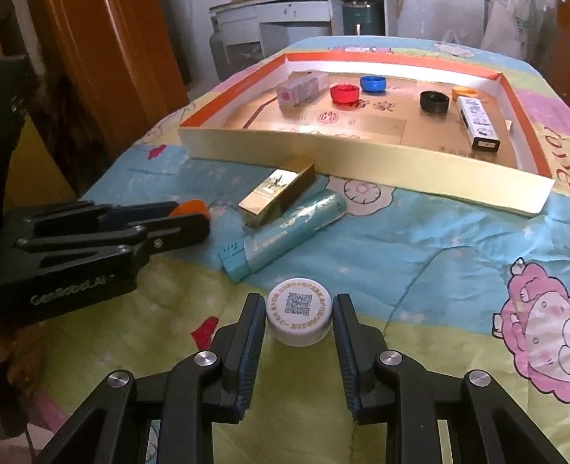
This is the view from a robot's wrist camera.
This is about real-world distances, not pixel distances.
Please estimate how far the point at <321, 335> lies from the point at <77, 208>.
Somewhere around 163 millimeters.
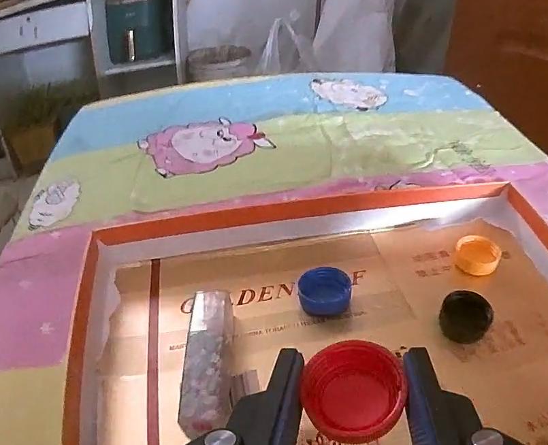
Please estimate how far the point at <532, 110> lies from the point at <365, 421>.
Somewhere around 802 millimeters.
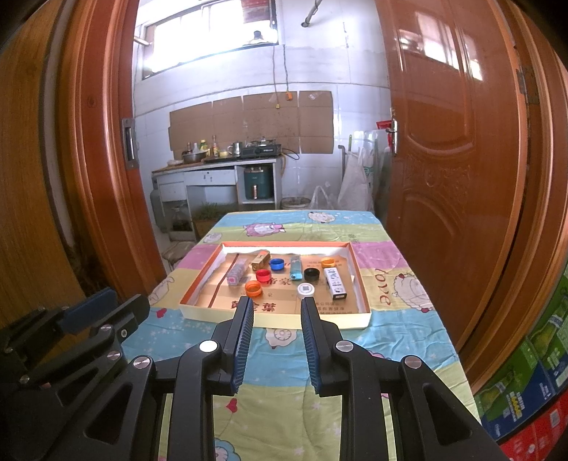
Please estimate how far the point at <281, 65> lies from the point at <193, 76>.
Somewhere around 971 millimeters.
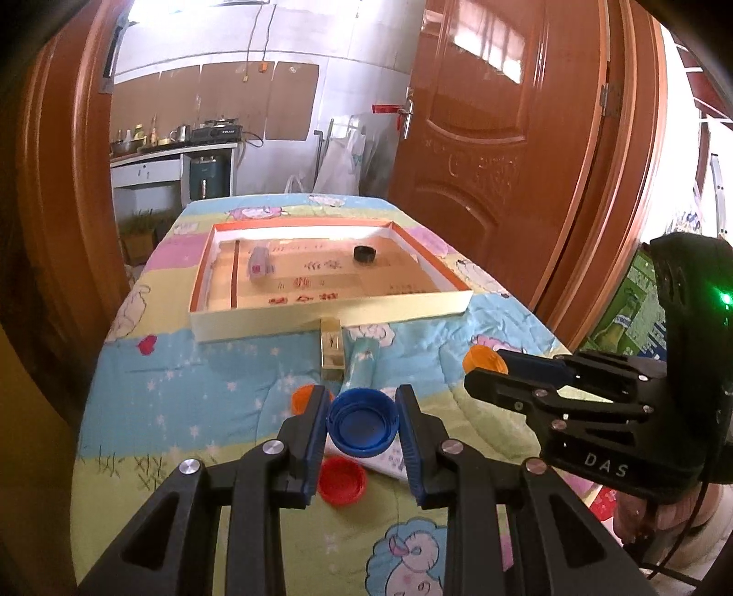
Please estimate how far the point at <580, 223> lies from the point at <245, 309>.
Somewhere around 699 millimeters.
